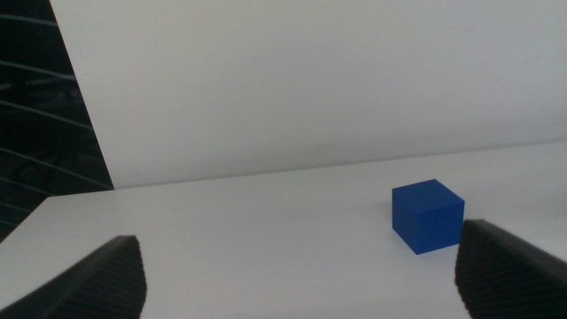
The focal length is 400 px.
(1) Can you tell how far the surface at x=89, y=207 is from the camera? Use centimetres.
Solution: around 56.6cm
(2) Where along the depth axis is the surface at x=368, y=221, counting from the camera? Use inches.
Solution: around 18.3in
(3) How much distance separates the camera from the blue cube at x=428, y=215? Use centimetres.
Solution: around 38.7cm
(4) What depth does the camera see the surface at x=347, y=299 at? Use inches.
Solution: around 14.2in
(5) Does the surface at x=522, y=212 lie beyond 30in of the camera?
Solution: nope
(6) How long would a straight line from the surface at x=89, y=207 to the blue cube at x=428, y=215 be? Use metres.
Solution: around 0.450m
